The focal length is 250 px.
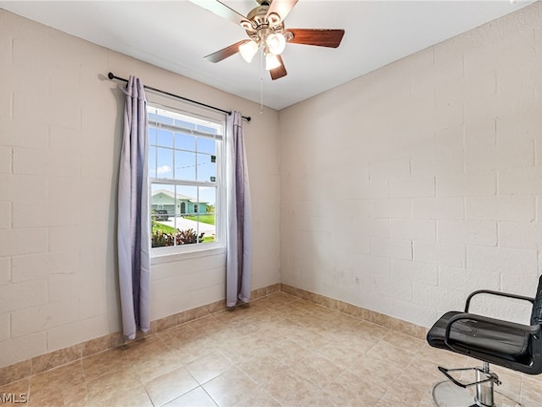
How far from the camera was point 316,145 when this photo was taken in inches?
131

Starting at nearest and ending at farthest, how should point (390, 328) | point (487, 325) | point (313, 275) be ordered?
1. point (487, 325)
2. point (390, 328)
3. point (313, 275)

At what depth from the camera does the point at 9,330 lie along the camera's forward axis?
176cm

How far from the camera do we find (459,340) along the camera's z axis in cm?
147

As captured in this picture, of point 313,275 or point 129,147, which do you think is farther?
point 313,275

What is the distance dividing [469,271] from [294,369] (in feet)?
5.39

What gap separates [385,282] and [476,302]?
0.73 metres

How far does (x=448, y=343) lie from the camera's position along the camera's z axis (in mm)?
1473

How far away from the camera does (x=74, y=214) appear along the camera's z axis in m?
2.05

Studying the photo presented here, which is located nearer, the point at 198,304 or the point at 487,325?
the point at 487,325

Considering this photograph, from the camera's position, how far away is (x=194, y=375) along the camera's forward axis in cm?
186

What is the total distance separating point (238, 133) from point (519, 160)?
8.62 feet

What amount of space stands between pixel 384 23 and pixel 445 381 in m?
2.71

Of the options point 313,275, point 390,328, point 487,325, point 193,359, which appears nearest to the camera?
point 487,325

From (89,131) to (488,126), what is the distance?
330 centimetres

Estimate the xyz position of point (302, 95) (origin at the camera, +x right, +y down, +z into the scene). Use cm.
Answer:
(40, -142, 331)

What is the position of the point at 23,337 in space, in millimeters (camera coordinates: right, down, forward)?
(-1825, 987, 1812)

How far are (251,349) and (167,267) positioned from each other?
1.16 m

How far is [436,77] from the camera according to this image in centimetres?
233

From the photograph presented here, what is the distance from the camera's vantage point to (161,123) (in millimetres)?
2635

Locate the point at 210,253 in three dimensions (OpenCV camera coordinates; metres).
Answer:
(-0.72, 0.59, 2.97)

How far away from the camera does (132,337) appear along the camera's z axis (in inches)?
87.2

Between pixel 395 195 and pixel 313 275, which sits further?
pixel 313 275
